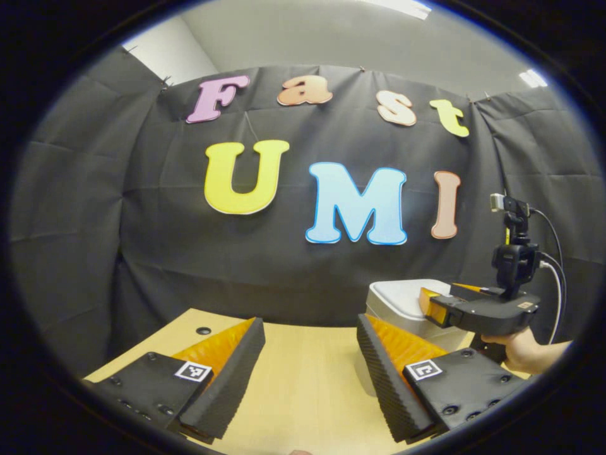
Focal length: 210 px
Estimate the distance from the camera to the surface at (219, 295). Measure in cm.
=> 70.3 centimeters.
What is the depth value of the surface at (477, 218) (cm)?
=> 66.6 centimeters.
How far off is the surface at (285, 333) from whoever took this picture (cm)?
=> 63.8 centimeters.
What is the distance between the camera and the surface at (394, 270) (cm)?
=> 67.0 centimeters.
